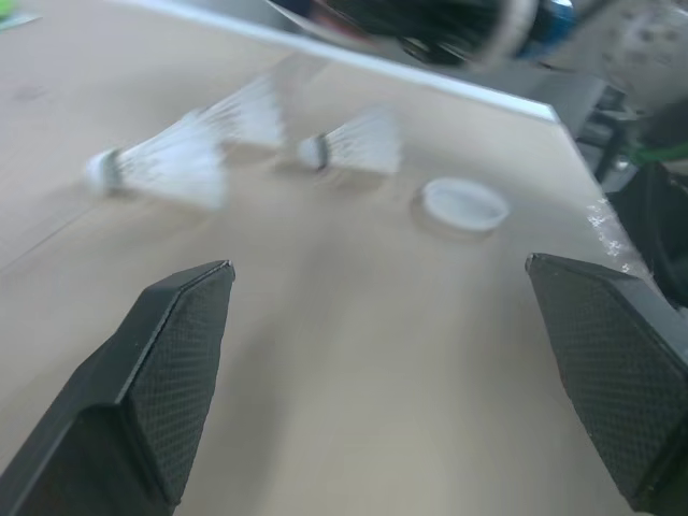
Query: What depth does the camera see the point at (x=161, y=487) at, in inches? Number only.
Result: 2.5
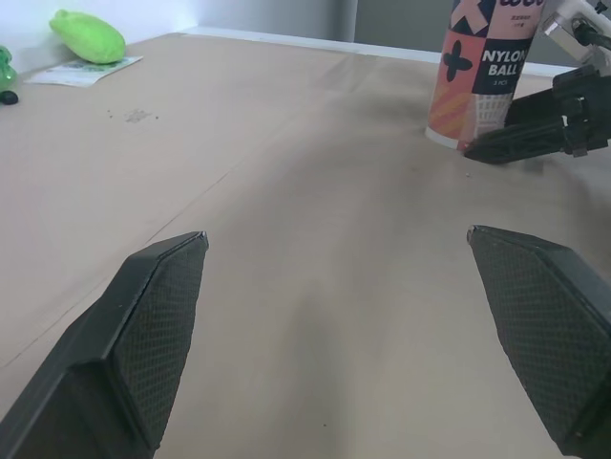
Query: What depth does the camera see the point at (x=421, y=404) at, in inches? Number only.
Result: 6.0
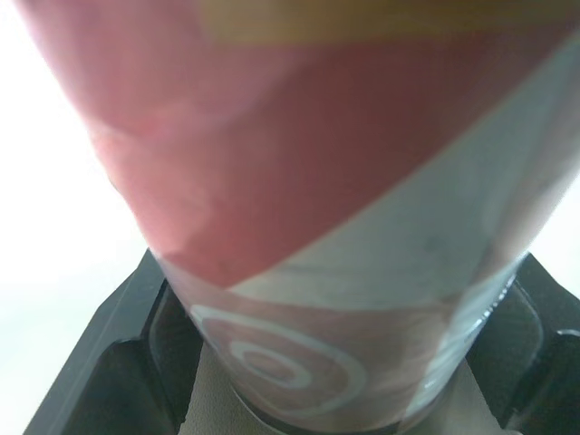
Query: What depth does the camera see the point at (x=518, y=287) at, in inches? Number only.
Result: 2.4
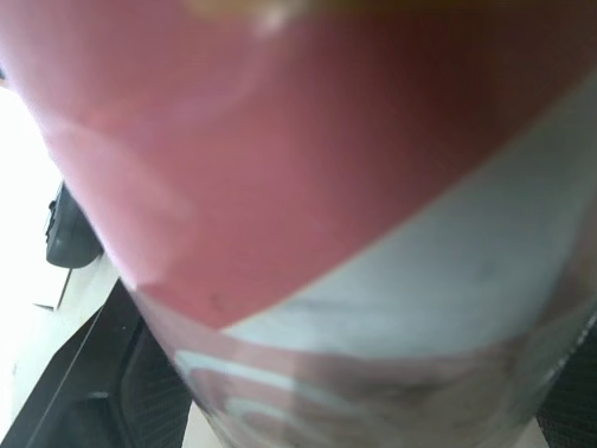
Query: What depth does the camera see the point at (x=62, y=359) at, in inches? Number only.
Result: 2.4
